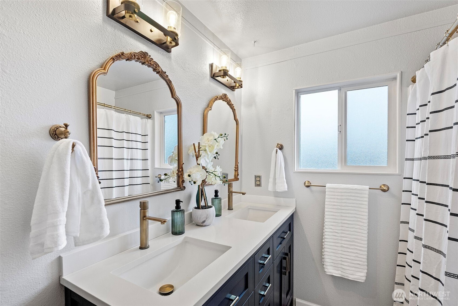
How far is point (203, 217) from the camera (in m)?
1.438
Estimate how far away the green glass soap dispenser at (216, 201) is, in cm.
170.0
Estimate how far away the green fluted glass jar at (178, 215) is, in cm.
129.8
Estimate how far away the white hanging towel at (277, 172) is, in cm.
202.7
